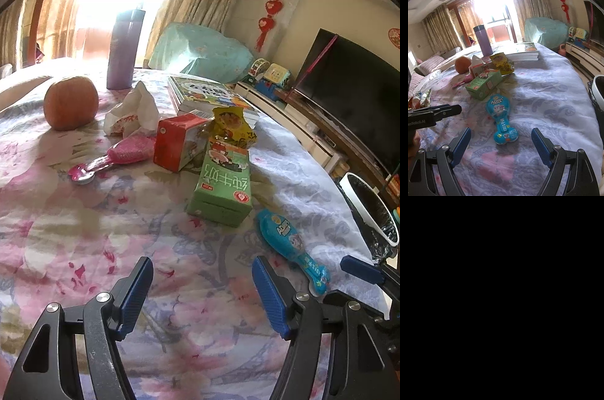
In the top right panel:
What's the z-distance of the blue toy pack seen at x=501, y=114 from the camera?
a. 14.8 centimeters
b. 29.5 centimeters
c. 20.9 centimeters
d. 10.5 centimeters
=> a.
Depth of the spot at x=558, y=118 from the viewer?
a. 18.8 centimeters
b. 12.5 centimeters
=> b.
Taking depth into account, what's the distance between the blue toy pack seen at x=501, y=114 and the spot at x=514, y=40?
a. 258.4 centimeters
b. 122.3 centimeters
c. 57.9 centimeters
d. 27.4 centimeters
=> a.
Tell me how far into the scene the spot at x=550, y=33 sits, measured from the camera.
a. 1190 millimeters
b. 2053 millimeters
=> a.
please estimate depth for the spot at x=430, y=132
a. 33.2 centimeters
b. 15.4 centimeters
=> b.
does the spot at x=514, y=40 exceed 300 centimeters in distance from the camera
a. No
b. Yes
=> a.
